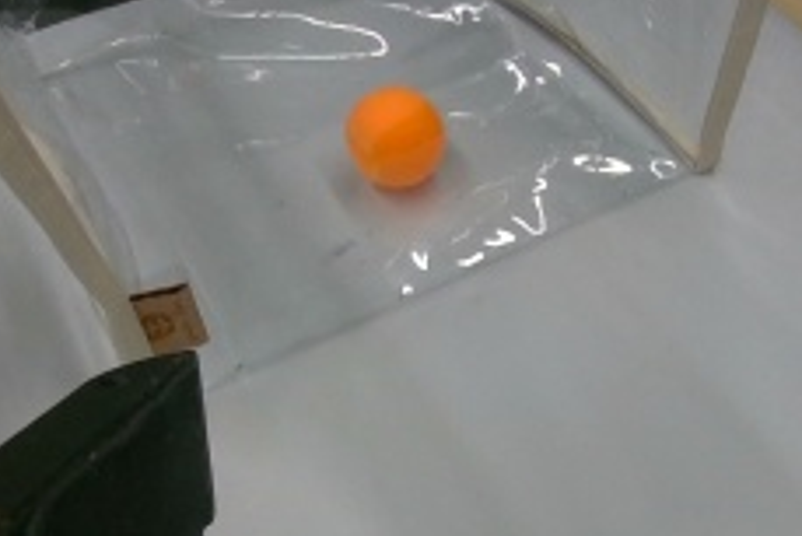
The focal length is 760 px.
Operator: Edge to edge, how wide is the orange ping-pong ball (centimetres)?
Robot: The width of the orange ping-pong ball is 3.8 centimetres.
